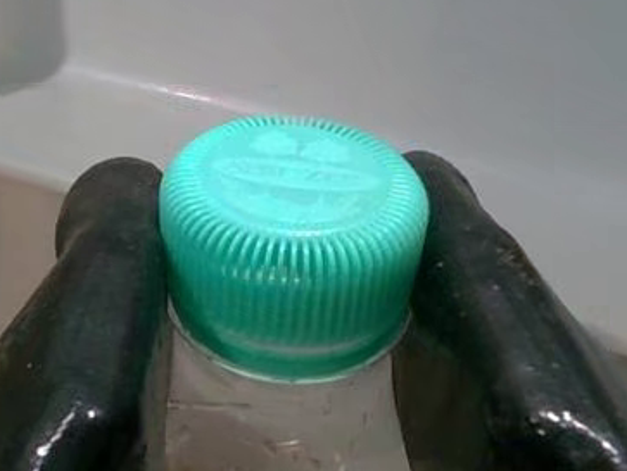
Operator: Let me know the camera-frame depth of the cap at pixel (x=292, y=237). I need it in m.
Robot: It's 0.070 metres away.
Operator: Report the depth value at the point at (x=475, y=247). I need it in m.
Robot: I'd estimate 0.075 metres.
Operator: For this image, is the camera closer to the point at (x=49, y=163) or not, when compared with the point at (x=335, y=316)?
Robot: no
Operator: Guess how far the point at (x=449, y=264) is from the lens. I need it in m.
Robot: Looks like 0.074 metres.
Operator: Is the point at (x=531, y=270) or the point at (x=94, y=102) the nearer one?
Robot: Closer: the point at (x=531, y=270)
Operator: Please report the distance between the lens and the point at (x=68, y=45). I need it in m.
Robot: Depth: 0.267 metres.
